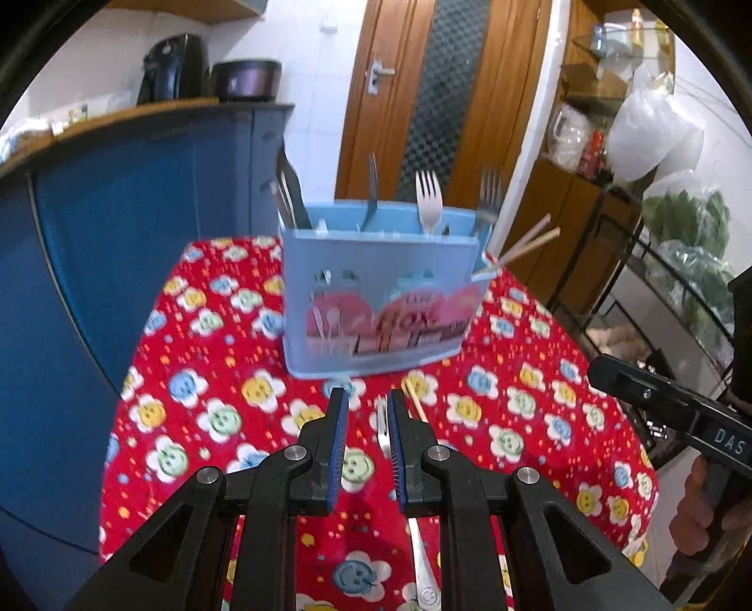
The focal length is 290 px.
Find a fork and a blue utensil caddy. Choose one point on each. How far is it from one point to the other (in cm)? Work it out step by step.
Fork: at (426, 183), depth ≈ 24.2 cm
Blue utensil caddy: at (387, 298), depth ≈ 21.8 cm
Gap in the image plane ≈ 11.6 cm
Depth gap = 24.2 - 21.8 = 2.4 cm
Straight-line distance = sqrt(gap in the image plane^2 + depth gap^2) = sqrt(11.6^2 + 2.4^2) = 11.8 cm
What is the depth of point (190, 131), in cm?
50.8
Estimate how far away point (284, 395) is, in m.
0.244
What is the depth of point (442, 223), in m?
0.265
